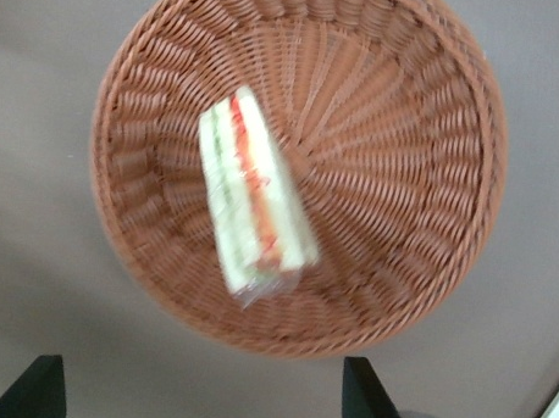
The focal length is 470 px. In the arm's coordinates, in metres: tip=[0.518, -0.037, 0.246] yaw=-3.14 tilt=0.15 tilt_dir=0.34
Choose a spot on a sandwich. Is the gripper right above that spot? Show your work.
Sandwich: pixel (253, 201)
Spot straight below the gripper: (250, 256)
Offset right in the picture ~ -0.002 m
Offset up in the picture ~ 0.029 m
Picture right, in the arm's axes = (cos(yaw), sin(yaw)) = (cos(-3.14), sin(-3.14)) = (-1.000, -0.002)
Picture up, in the arm's axes = (-sin(yaw), cos(yaw)) = (0.002, -1.000)
Move = offset right * picture right + offset up * picture up = -0.002 * (-1.000, -0.002) + 0.029 * (0.002, -1.000) = (0.002, -0.029) m
Target = tip + move = (0.518, -0.037) + (0.002, -0.029) = (0.520, -0.066) m
Length of the move = sqrt(0.002**2 + (-0.029)**2) = 0.029 m
Lined up (within 0.02 m)? 0.029 >= 0.02, so no
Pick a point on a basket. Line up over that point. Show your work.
Basket: pixel (422, 72)
Spot straight below the gripper: (250, 256)
Offset right in the picture ~ 0.111 m
Offset up in the picture ~ 0.111 m
Picture right, in the arm's axes = (cos(yaw), sin(yaw)) = (cos(-3.14), sin(-3.14)) = (-1.000, -0.002)
Picture up, in the arm's axes = (-sin(yaw), cos(yaw)) = (0.002, -1.000)
Move = offset right * picture right + offset up * picture up = 0.111 * (-1.000, -0.002) + 0.111 * (0.002, -1.000) = (-0.111, -0.111) m
Target = tip + move = (0.518, -0.037) + (-0.111, -0.111) = (0.407, -0.148) m
Length of the move = sqrt((-0.111)**2 + (-0.111)**2) = 0.157 m
Already lined up (within 0.02 m)? 0.157 >= 0.02, so no
